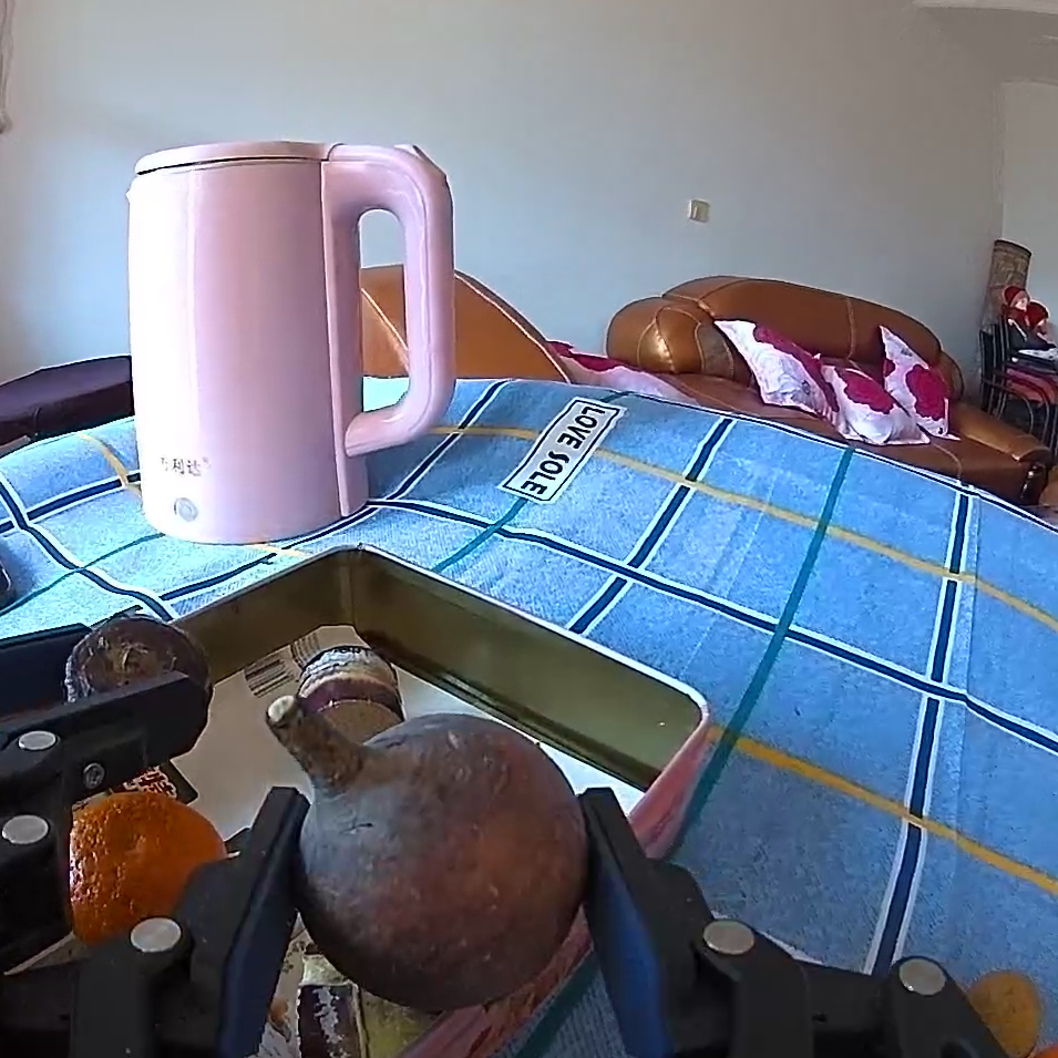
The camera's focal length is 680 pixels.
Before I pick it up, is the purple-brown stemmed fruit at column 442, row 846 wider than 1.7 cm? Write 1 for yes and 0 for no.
1
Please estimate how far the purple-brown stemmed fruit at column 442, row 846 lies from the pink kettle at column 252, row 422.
29.5 cm
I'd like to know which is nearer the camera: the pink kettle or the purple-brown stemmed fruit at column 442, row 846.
The purple-brown stemmed fruit
